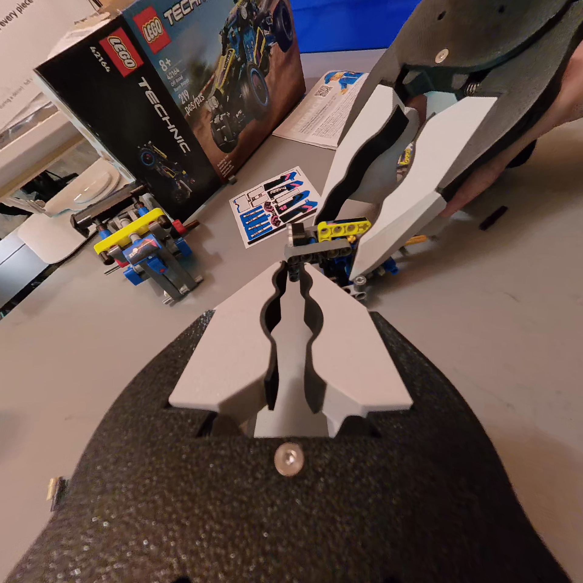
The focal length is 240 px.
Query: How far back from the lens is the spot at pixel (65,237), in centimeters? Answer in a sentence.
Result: The depth of the spot at pixel (65,237) is 32.0 cm.
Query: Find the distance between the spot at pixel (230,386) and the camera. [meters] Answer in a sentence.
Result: From the lens, the spot at pixel (230,386) is about 0.068 m away.
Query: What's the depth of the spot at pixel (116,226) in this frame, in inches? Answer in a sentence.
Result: The camera sees the spot at pixel (116,226) at a depth of 7.7 in.
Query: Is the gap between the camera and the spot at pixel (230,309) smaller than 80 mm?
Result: no
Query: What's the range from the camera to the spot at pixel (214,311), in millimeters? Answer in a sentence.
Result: In camera coordinates, the spot at pixel (214,311) has a depth of 97 mm.
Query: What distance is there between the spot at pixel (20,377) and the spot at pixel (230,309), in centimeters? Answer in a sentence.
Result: The distance separating the spot at pixel (20,377) and the spot at pixel (230,309) is roughly 26.9 cm.
